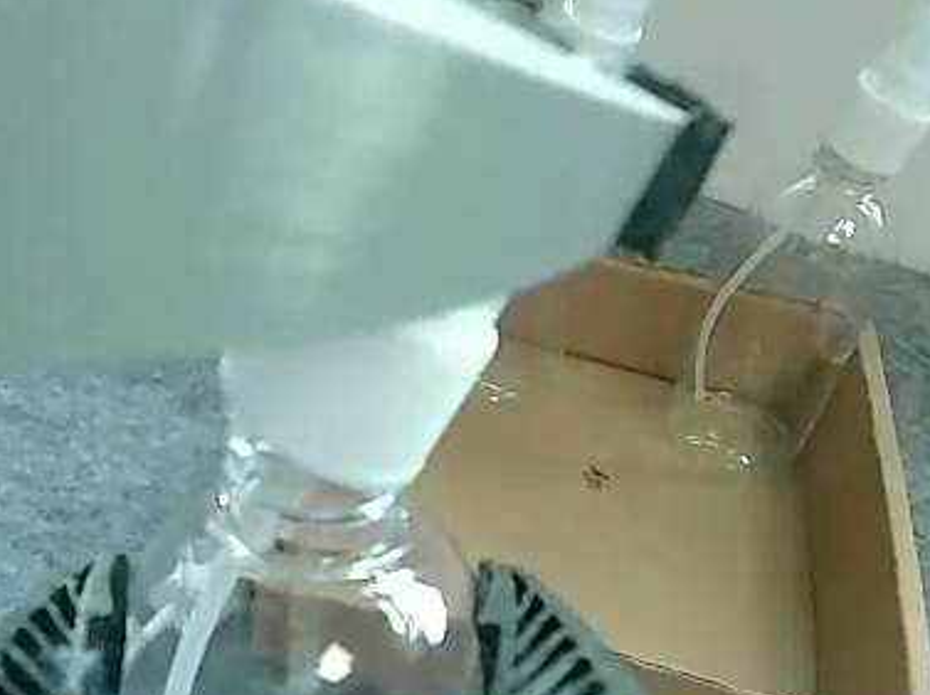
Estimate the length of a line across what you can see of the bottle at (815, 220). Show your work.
Real size ~ 3.3 cm
Endpoints: (771, 200), (885, 253)
Apparent size = sqrt((885 - 771)**2 + (253 - 200)**2) = 126 px
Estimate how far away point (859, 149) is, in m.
0.276
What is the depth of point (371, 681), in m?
0.110
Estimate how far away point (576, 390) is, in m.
0.364
